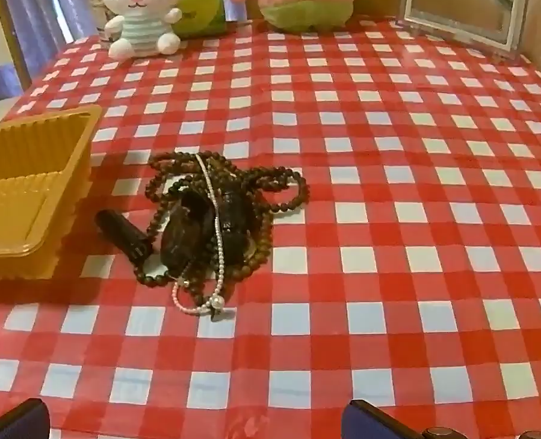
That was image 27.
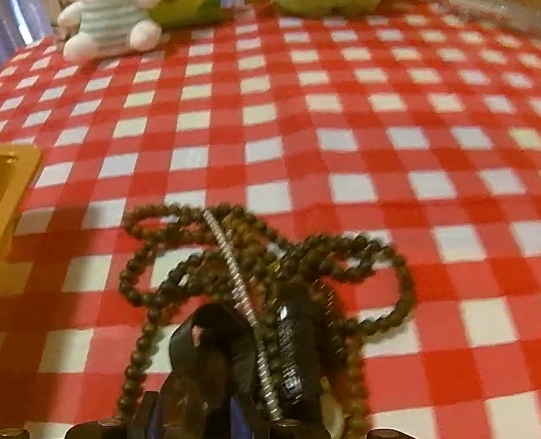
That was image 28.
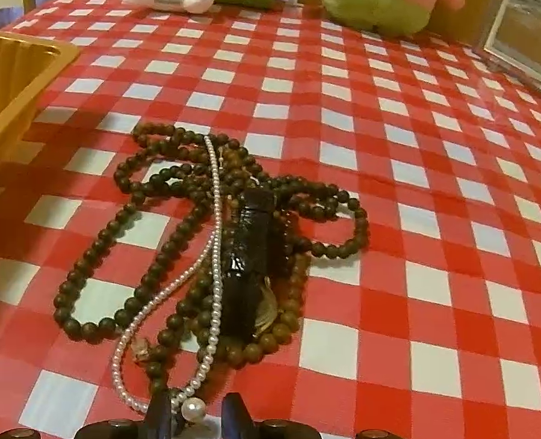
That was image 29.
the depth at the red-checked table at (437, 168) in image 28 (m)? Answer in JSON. {"value_m": 0.302}
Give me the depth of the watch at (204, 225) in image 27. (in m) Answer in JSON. {"value_m": 0.373}
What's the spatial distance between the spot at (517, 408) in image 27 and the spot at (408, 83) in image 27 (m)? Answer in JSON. {"value_m": 0.455}
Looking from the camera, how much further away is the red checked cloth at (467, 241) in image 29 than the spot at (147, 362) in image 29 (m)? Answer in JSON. {"value_m": 0.097}
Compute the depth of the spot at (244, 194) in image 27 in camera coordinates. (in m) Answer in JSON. {"value_m": 0.385}
